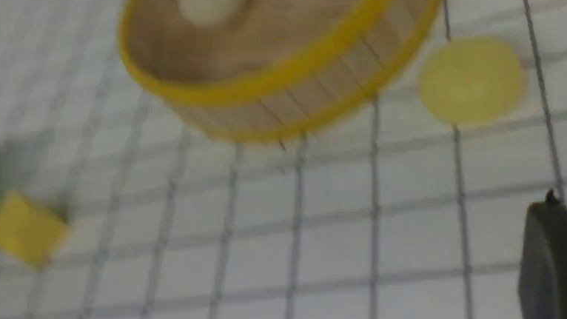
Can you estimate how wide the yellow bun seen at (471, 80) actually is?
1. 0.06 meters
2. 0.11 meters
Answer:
1
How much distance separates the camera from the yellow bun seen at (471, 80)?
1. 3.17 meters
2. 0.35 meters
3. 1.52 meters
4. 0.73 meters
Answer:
2
